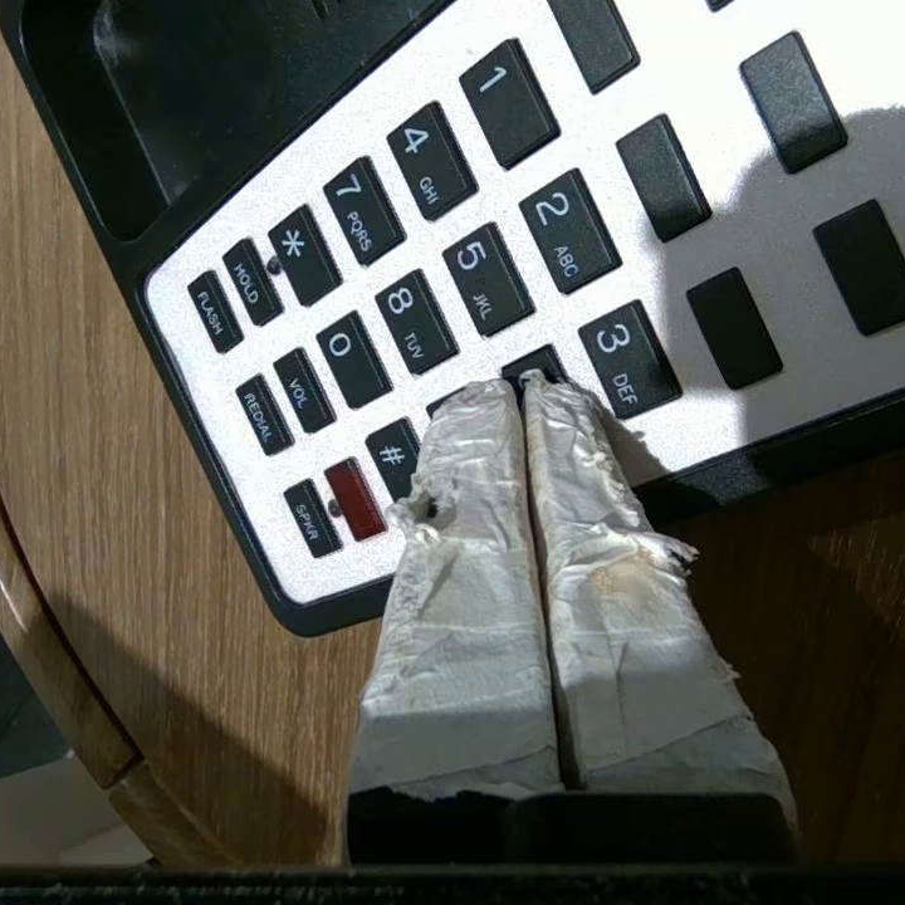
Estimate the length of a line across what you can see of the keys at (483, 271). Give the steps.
Physical span: about 1.6 cm
Edges: (467, 237), (508, 325)
Apparent span = sqrt((508 - 467)^2 + (325 - 237)^2) = 97 px
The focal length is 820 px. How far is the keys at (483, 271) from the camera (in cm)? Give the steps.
Depth = focal length * physical span / apparent span = 820 * 1.6 / 97 = 13.5 cm
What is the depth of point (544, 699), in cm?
7.8
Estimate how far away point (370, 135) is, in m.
0.135
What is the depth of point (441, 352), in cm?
13.9
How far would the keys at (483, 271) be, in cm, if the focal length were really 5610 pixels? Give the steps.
Depth = focal length * physical span / apparent span = 5610 * 1.6 / 97 = 92.5 cm
